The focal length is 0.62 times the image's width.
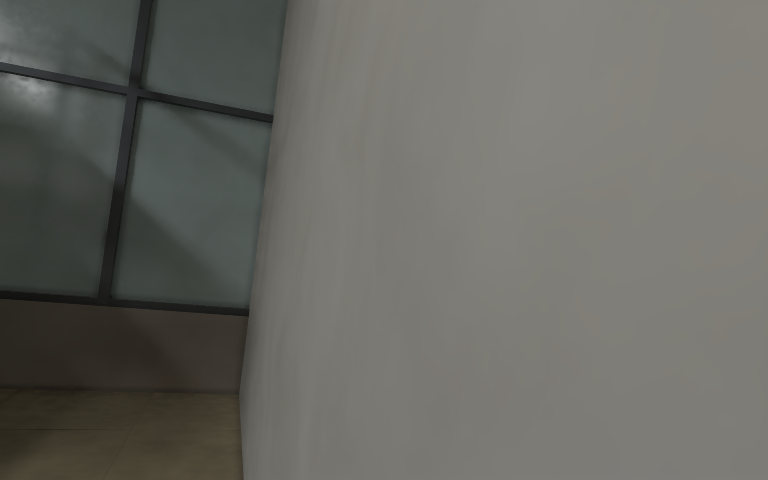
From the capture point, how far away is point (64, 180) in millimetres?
2530

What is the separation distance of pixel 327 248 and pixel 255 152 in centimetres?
226.6

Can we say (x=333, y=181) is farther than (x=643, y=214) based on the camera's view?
Yes

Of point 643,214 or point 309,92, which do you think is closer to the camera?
point 643,214

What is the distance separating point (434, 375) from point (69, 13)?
309.9 cm

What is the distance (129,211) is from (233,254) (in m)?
0.59

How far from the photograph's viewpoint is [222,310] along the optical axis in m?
2.71

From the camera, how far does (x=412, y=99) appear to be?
16.96 inches

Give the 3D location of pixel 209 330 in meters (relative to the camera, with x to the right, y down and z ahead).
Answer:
(-0.973, 0.505, 2.686)

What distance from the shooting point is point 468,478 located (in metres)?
0.26

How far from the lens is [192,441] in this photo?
1982mm

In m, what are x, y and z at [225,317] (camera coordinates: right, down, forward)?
(-0.893, 0.437, 2.713)

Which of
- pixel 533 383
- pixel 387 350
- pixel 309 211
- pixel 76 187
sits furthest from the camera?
pixel 76 187

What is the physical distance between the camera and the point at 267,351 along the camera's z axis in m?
1.43

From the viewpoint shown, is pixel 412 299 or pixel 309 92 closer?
pixel 412 299

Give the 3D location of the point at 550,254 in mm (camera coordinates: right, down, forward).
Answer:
(75, 7, 218)

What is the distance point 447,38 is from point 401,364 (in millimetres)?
254

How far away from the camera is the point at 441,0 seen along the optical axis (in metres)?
0.39

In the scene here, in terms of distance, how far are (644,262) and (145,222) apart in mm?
2843

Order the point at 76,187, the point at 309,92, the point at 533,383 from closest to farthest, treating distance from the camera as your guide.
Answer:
1. the point at 533,383
2. the point at 309,92
3. the point at 76,187

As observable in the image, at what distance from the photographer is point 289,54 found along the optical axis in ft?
7.03

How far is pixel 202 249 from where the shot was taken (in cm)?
272.5

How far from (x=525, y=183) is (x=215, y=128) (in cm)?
279.5
